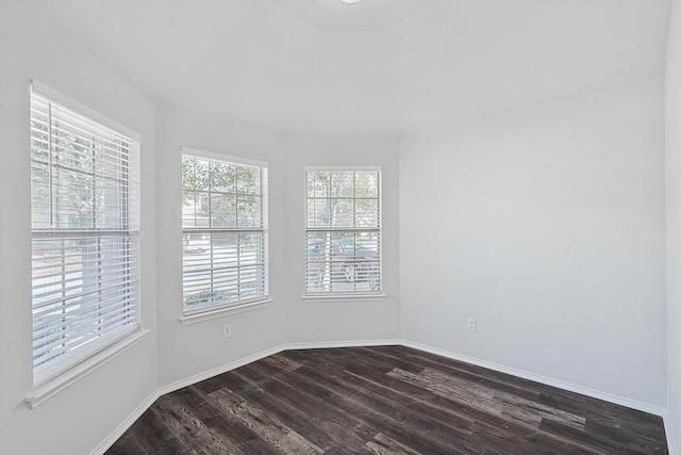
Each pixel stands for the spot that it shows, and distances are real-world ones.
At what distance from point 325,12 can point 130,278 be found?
2390 millimetres

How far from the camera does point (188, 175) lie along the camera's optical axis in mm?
2980

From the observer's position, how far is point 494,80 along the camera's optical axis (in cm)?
277

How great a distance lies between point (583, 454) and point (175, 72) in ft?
12.1

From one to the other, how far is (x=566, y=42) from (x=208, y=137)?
2.93 metres

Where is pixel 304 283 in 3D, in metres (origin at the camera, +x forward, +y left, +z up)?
(3.79, 0.40, -0.64)

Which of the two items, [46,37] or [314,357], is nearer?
[46,37]

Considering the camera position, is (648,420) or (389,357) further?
(389,357)

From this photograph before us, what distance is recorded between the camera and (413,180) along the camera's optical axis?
148 inches

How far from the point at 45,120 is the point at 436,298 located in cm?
344

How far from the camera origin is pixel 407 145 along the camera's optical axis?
379cm

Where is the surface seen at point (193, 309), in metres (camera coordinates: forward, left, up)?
(2.98, 1.32, -0.73)

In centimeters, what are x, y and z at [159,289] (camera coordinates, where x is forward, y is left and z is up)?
(274, 149, -51)

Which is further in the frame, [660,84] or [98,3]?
[660,84]

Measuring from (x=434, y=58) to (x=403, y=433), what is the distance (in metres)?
2.84

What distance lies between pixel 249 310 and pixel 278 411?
114 cm

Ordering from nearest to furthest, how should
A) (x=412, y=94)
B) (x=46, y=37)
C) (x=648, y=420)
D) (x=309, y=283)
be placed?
(x=46, y=37) < (x=648, y=420) < (x=412, y=94) < (x=309, y=283)

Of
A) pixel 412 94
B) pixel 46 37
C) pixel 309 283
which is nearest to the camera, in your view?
pixel 46 37

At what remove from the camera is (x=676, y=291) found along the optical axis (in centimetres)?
194

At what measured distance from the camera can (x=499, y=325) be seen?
10.4 ft

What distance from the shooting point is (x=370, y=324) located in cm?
387

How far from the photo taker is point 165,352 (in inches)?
110

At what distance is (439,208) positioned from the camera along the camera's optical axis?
3.57m
